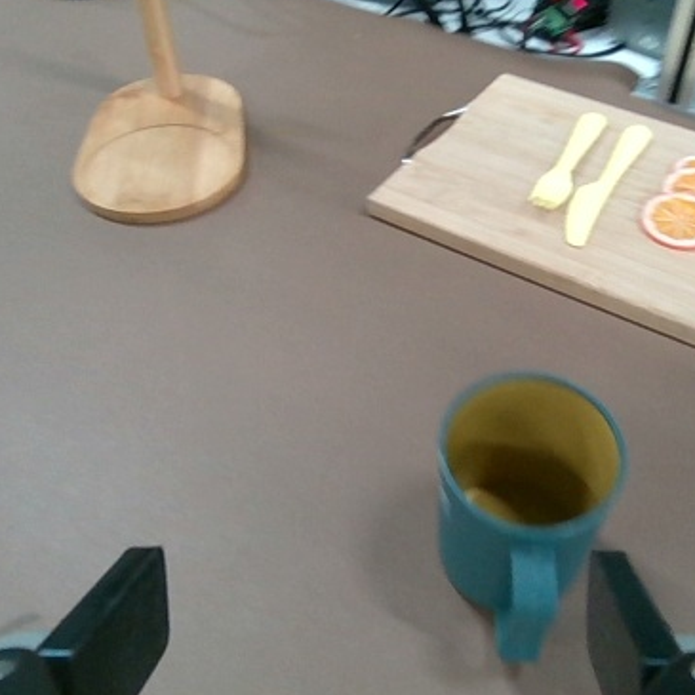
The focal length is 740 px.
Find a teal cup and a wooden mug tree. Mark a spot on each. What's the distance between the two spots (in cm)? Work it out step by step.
Teal cup: pixel (534, 459), depth ≈ 38.4 cm
Wooden mug tree: pixel (160, 153), depth ≈ 62.5 cm
Gap across the image ≈ 35.2 cm
Depth gap = 62.5 - 38.4 = 24.1 cm
Distance = √(gap across the image² + depth gap²) = √(35.2² + 24.1²) = 42.7 cm
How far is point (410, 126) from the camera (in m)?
0.677
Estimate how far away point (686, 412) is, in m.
0.456
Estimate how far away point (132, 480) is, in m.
0.415
